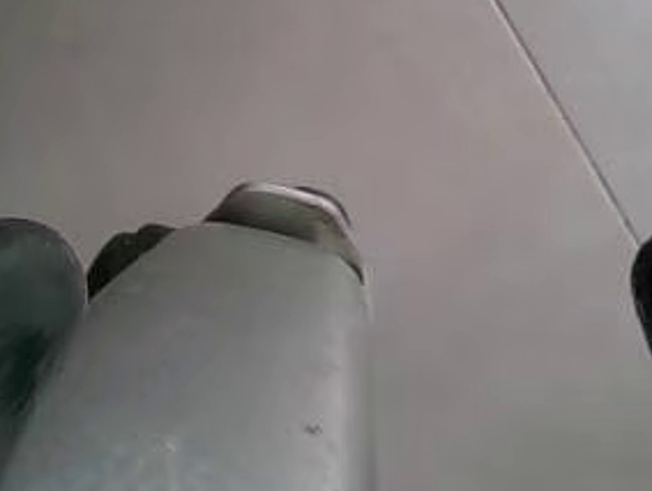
**In this photo, does the spot at column 111, row 429 lie less than 60 mm from the point the shot was taken from?
(1) Yes (2) No**
2

**what depth is the spot at column 312, row 367 at
(1) 67 mm (2) 146 mm**
2

**Is the spot at column 81, row 482 nearer the camera than the spot at column 468, row 178 is?
(1) No (2) Yes**
2

**which one is more distant the spot at column 431, row 312 or the spot at column 150, row 450
(1) the spot at column 431, row 312 (2) the spot at column 150, row 450**
1

**If you stretched a string from the spot at column 312, row 367 straight to the spot at column 111, row 429, how long would it be?
(1) 21 mm (2) 42 mm**
2

**Can you tell if the spot at column 180, row 104 is more than 400 mm away from the camera?
(1) No (2) Yes**
2

